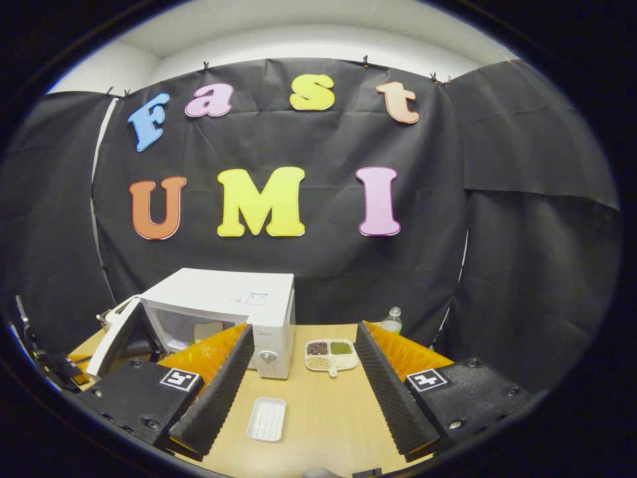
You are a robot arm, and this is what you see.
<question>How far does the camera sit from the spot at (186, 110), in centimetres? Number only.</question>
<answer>68.1</answer>
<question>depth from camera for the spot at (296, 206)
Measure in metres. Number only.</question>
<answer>0.830</answer>
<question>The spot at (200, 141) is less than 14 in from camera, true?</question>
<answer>No</answer>
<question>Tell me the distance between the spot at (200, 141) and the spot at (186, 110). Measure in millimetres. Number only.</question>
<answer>241</answer>
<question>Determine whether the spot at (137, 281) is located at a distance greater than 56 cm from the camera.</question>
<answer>Yes</answer>
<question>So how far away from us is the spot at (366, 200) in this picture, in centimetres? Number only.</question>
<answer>82.8</answer>
